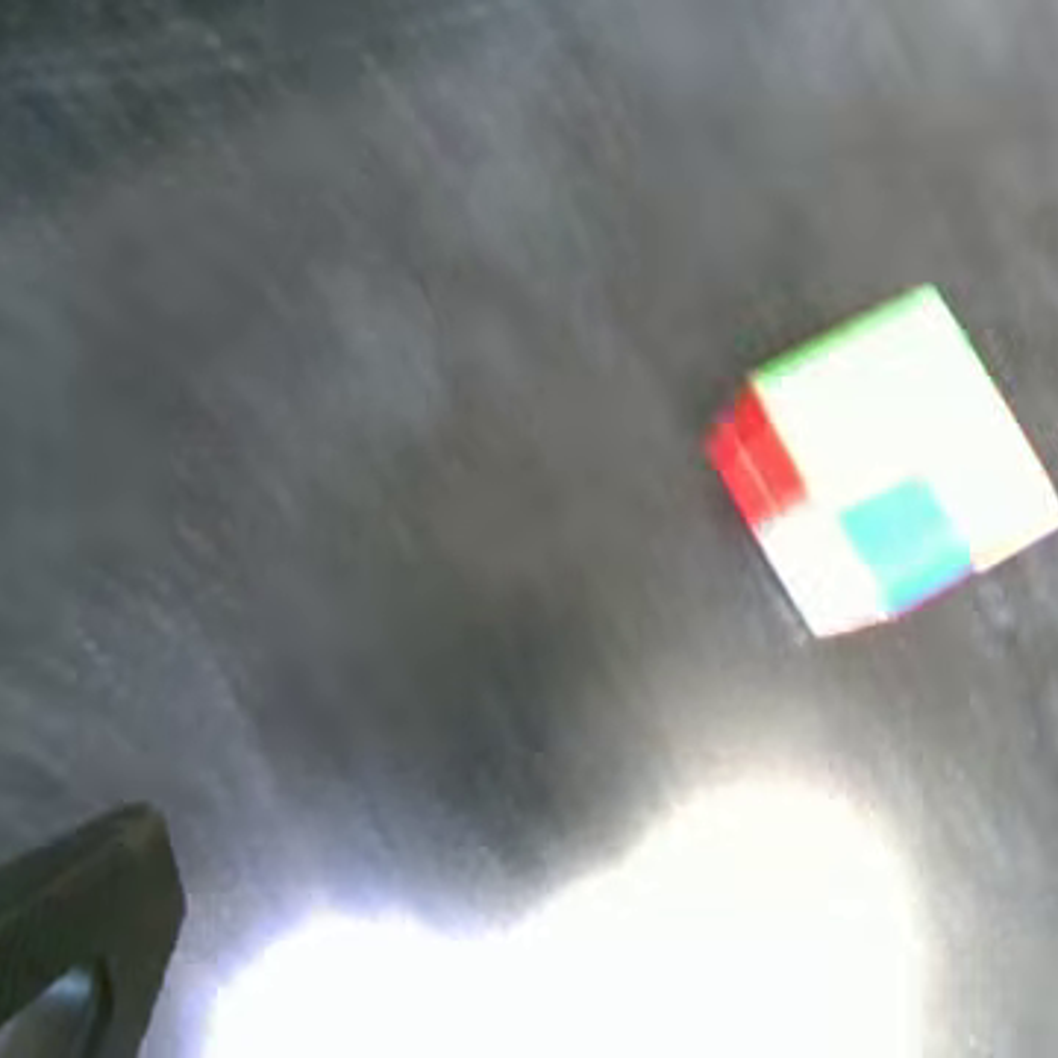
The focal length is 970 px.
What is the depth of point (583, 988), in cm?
23.0
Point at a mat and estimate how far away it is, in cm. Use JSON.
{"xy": [142, 412], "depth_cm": 24.2}
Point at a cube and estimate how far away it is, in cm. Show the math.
Pixel: (894, 465)
Endpoints: (808, 342), (948, 590)
Size in pixels = sqrt((948 - 808)^2 + (590 - 342)^2) = 285 px
Actual size: about 6.3 cm
Depth = focal length * actual size / size in pixels = 970 * 6.3 / 285 = 21.4 cm
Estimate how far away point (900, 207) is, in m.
0.28
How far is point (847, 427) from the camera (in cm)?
21.2
